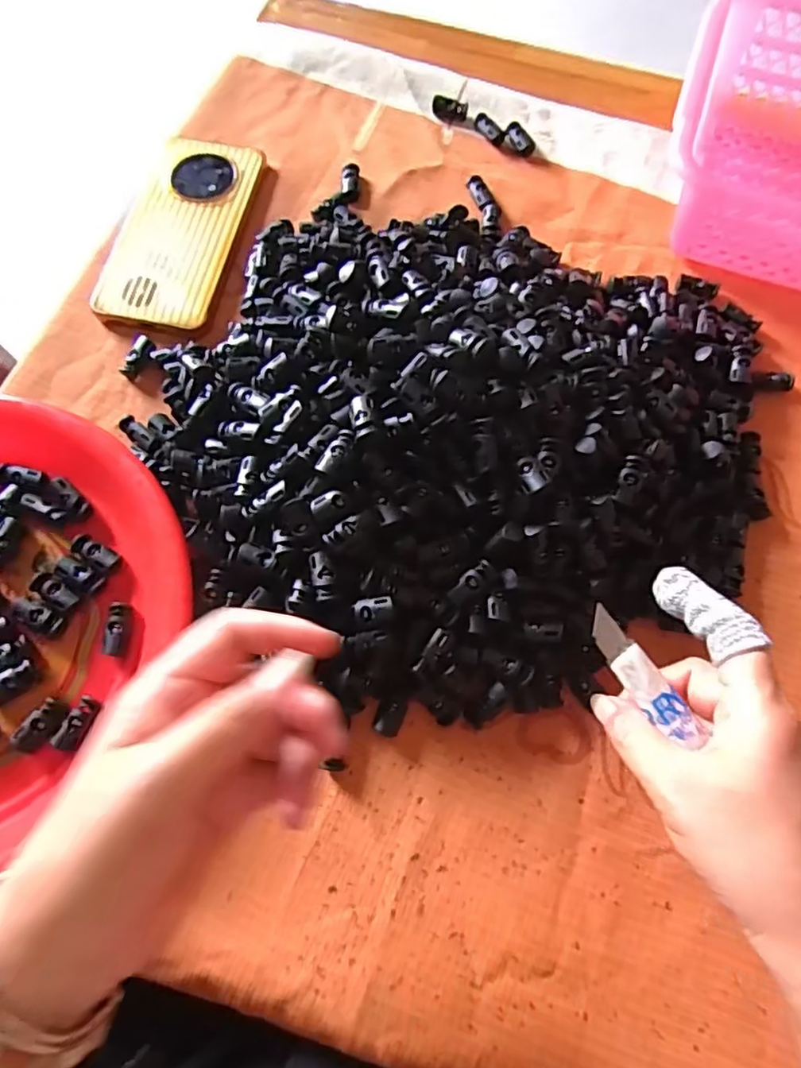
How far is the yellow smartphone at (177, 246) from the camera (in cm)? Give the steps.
Edges: (213, 143), (143, 325)
Physical span parallel to the image plane ~ 13.4 cm
Apparent span = sqrt((213 - 143)**2 + (325 - 143)**2) = 195 px
Focal length ~ 610 px
Depth = focal length * physical span / apparent span = 610 * 13.4 / 195 = 41.9 cm
